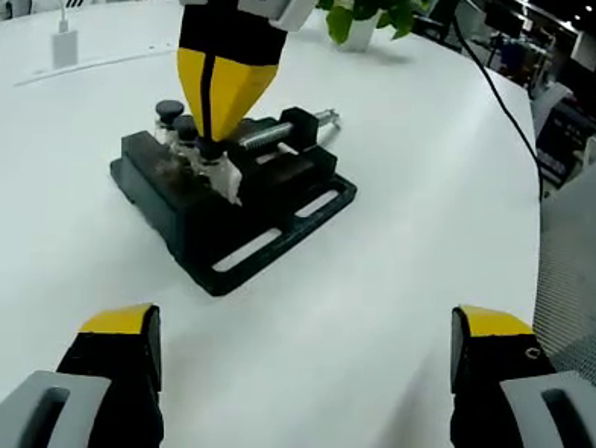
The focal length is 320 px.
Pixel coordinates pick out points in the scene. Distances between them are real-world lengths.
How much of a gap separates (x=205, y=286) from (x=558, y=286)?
30.9 centimetres

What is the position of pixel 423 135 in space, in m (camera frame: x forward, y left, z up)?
(0.400, -0.172, 0.115)

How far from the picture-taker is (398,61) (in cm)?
74.7

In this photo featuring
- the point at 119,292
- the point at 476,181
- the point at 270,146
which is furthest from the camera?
the point at 476,181

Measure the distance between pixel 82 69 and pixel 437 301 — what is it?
48.6 cm

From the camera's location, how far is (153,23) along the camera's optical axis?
0.561 metres

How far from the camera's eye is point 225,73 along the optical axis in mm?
127

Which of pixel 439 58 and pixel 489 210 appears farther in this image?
pixel 439 58

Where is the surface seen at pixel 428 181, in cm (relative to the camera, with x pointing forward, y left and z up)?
(31.2, -13.5, 4.1)

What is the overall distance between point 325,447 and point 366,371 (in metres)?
0.048

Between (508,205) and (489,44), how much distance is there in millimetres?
4755

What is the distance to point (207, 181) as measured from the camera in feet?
0.549

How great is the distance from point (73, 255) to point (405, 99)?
1.727ft

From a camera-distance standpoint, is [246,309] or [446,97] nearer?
[246,309]

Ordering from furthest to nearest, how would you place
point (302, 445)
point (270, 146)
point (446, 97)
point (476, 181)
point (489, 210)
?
point (446, 97) → point (476, 181) → point (489, 210) → point (270, 146) → point (302, 445)

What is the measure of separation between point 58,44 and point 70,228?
1.025 ft

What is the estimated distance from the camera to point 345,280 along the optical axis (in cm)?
19.6

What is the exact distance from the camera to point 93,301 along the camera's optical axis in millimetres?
142

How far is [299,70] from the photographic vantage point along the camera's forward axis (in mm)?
484

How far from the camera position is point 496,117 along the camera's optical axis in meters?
0.618

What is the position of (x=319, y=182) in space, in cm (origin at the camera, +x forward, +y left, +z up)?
(25.0, -1.7, 3.2)

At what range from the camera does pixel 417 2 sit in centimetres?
59.5

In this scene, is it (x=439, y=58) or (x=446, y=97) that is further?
(x=439, y=58)
